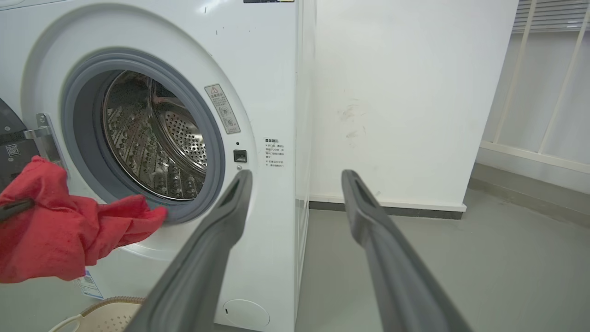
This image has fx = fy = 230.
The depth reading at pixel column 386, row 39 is 80.9 cm.
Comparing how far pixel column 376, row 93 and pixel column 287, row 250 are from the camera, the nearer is pixel column 287, row 250.
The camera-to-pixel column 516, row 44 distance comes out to 109.7 cm.
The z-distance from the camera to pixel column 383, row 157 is 96.2 cm.
